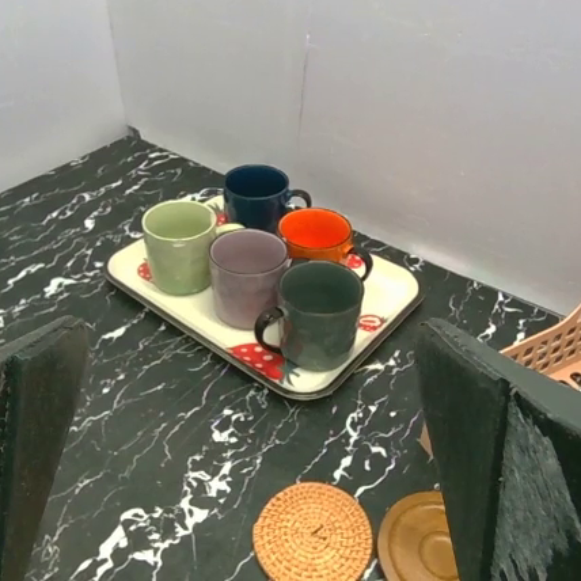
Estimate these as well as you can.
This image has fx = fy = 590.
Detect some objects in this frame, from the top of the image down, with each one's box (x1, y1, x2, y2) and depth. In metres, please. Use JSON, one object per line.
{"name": "dark blue mug", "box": [224, 164, 312, 232], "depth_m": 0.819}
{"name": "light green mug", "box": [141, 200, 242, 296], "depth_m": 0.745}
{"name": "orange mug", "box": [277, 208, 373, 281], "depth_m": 0.712}
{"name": "purple mug", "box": [209, 229, 290, 329], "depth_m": 0.683}
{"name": "white serving tray", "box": [106, 240, 421, 400], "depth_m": 0.732}
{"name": "dark gray mug", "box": [254, 261, 364, 372], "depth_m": 0.641}
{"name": "round woven coaster", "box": [252, 482, 372, 581], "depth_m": 0.492}
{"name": "round wooden coaster", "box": [377, 491, 459, 581], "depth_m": 0.485}

